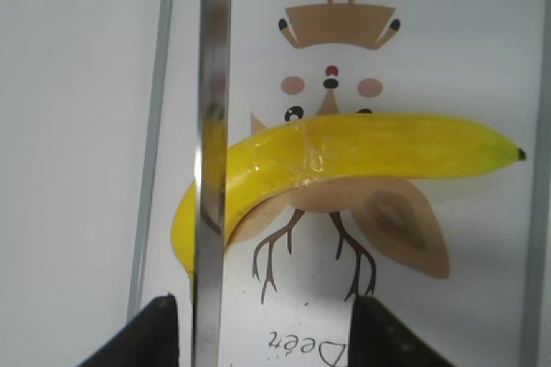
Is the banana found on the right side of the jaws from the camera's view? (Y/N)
Y
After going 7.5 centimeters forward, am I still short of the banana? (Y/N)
Y
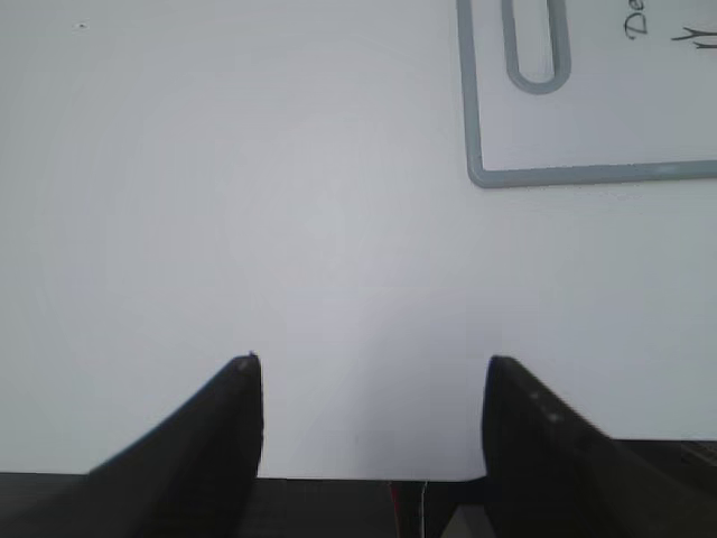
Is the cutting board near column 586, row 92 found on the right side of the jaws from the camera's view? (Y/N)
Y
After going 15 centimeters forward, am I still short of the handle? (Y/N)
Y
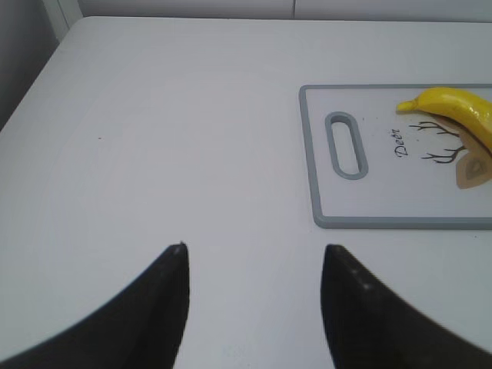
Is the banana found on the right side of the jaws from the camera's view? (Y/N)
Y
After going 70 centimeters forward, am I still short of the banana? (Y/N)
N
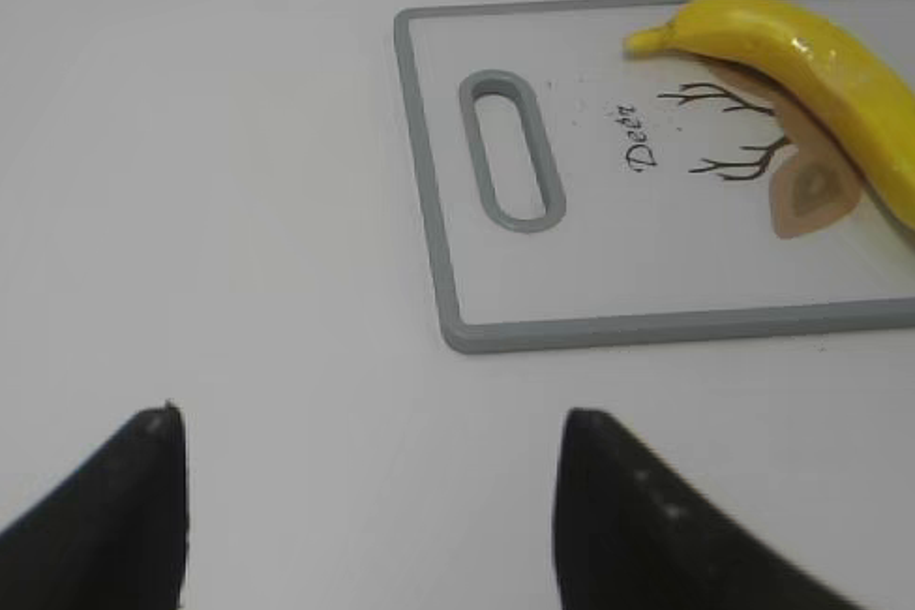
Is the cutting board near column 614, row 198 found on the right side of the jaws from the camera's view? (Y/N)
Y
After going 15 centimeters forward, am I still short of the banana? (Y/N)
Y
